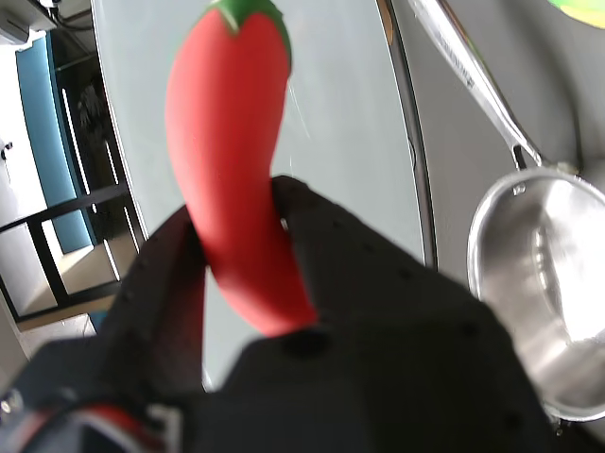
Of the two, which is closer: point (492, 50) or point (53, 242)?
point (492, 50)

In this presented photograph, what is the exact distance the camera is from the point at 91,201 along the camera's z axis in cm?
298.3

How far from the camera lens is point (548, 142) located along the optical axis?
31.4cm

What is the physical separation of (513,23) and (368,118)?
0.251 metres

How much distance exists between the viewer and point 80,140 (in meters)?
3.002

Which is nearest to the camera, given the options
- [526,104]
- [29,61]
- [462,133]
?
[526,104]

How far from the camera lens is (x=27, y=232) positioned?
2.841 meters

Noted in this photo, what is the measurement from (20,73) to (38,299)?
2032 mm

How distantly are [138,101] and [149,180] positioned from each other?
9.7 centimetres

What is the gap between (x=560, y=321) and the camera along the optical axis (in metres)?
0.335

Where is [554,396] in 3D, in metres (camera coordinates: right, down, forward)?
(0.232, 0.149, 0.269)

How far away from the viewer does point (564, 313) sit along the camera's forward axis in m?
0.330

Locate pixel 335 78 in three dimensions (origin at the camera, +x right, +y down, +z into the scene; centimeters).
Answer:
(5.4, -19.1, 48.9)

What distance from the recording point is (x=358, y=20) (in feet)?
1.555

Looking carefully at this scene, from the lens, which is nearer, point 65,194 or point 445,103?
point 445,103

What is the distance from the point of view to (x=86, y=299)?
3.025 m

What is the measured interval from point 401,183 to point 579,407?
390 mm
